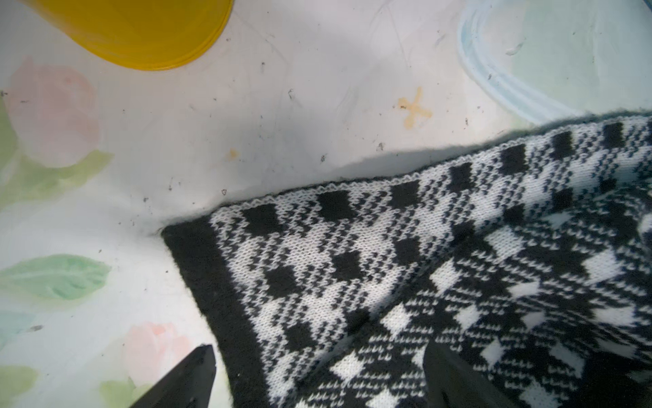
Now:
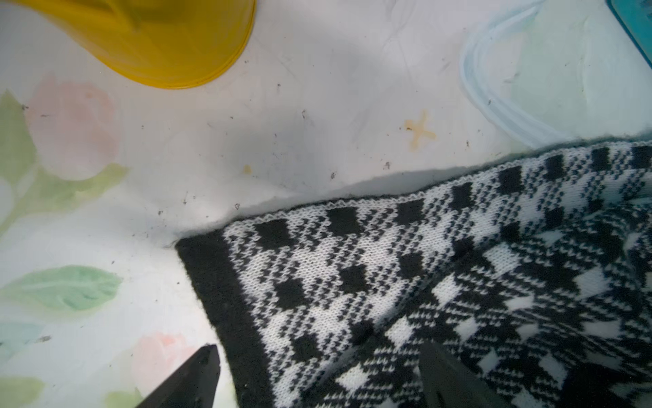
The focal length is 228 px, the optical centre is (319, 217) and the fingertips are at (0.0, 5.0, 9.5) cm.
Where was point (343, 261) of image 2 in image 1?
[335, 248]
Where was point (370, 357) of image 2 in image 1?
[365, 345]
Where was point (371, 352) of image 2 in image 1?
[366, 340]
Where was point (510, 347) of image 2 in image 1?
[515, 336]
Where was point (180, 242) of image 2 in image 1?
[166, 229]
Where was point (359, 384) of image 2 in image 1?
[354, 373]
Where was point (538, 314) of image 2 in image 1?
[544, 301]
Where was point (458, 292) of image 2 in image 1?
[458, 279]
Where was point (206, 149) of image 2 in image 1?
[189, 133]
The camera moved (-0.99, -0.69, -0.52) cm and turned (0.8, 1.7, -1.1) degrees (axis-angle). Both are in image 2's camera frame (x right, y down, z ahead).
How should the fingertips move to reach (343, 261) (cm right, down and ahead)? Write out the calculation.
Match in image 1: (335, 248)
Lens distortion: small
Corrected for the turn = (335, 248) rotated by (-0.8, -1.7, 1.1) degrees = (328, 251)
Shift in x = 328 - 343 = -15 px
Pixels from centre = 328 - 319 = 9 px
Depth = (focal length * move right - pixels from centre * move ahead) / shift = (228 * (-0.99) - 9 * (-0.52)) / (-15) = (-225.72 - (-4.68)) / (-15) = -221.04 / (-15) = 14.7 cm
Right of the camera = (x - centre x) * depth / focal length = (343 - 319) * 14.7 / 228 = 1.5 cm
Down from the camera = (y - centre y) * depth / focal length = (261 - 217) * 14.7 / 228 = 2.8 cm
From the fingertips = (right, down, depth) - fingertips = (1.5, 2.8, 14.7) - (0.0, 5.0, 9.5) = (1.5, -2.2, 5.2) cm
Between the fingers? no
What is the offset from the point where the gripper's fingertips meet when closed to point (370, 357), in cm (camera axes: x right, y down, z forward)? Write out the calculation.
Match in image 1: (365, 345)
Lens distortion: small
Corrected for the turn = (365, 345) rotated by (-0.8, -1.7, 1.1) degrees = (356, 349)
Shift in x = 356 - 370 = -14 px
Pixels from centre = 356 - 319 = 37 px
Depth = (focal length * move right - pixels from centre * move ahead) / shift = (228 * (-0.99) - 37 * (-0.52)) / (-14) = (-225.72 - (-19.24)) / (-14) = -206.48 / (-14) = 14.7 cm
Right of the camera: about 3.3 cm
Down from the camera: about 8.3 cm
From the fingertips = (right, down, depth) - fingertips = (3.3, 8.3, 14.7) - (0.0, 5.0, 9.5) = (3.3, 3.3, 5.2) cm
Between the fingers? no
